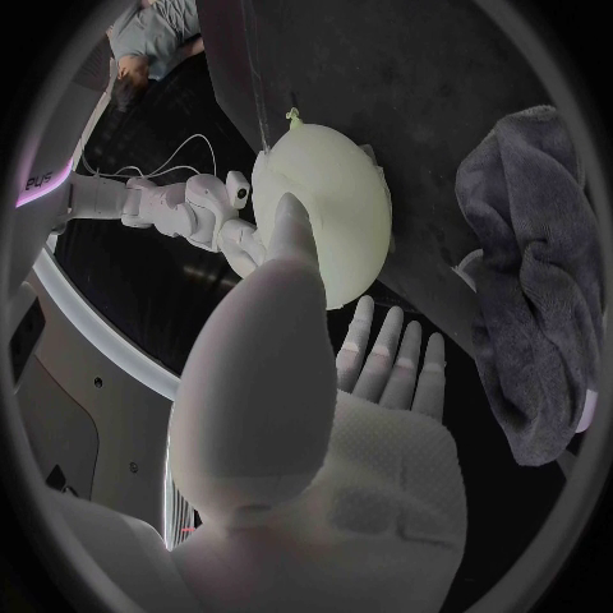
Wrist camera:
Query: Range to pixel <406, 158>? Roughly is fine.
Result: 12 centimetres.
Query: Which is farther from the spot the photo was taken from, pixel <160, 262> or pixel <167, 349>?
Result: Pixel <167, 349>.
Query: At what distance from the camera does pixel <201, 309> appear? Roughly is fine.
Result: 120 centimetres.
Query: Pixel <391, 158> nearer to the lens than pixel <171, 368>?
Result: Yes.
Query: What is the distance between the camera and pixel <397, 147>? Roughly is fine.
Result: 12 centimetres.
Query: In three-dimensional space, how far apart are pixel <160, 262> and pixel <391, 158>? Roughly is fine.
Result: 135 centimetres.
